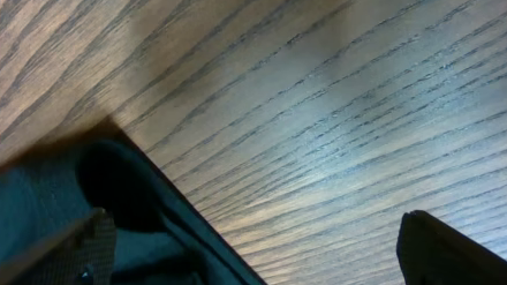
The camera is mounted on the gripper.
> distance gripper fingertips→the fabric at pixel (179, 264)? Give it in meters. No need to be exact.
About 0.09 m from the fabric at pixel (179, 264).
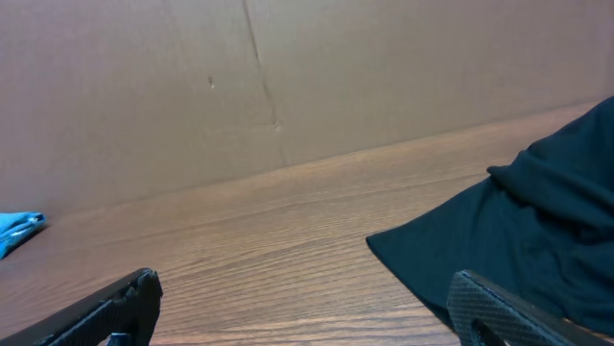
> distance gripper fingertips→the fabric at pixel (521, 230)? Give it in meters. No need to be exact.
About 0.31 m from the fabric at pixel (521, 230).
